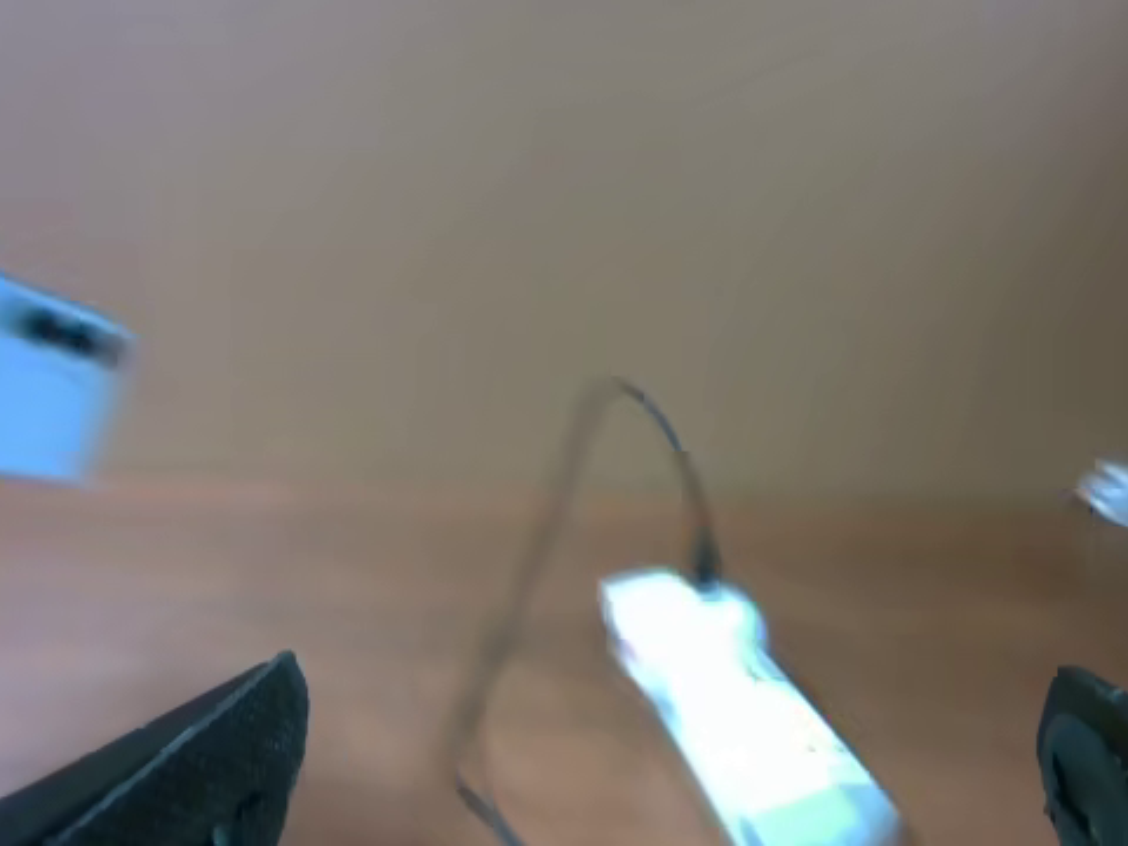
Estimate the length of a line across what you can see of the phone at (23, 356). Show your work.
Actual size ~ 7.2 cm
Edges: (13, 476), (30, 286)
Apparent size = sqrt((30 - 13)**2 + (476 - 286)**2) = 191 px
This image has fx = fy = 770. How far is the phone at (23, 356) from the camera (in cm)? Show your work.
Depth = focal length * actual size / apparent size = 770 * 7.2 / 191 = 29.0 cm
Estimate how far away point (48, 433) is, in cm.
29.1
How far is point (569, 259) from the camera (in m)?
0.615
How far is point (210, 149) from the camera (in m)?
0.599
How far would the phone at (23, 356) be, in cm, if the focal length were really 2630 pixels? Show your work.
Depth = focal length * actual size / apparent size = 2630 * 7.2 / 191 = 99.1 cm
